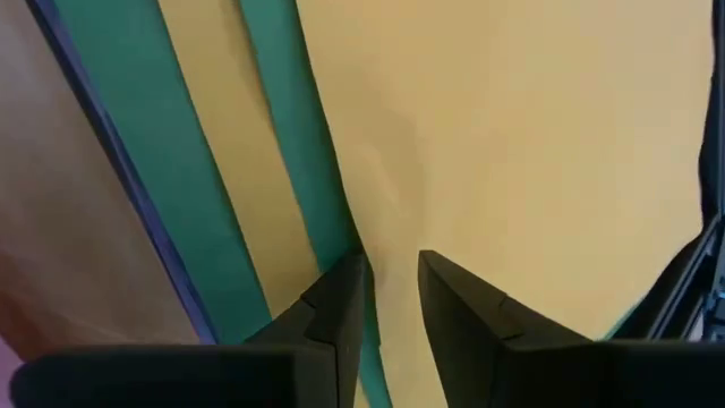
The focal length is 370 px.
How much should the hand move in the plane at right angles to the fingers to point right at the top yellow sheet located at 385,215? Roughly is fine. left: 0 cm / up: 1 cm
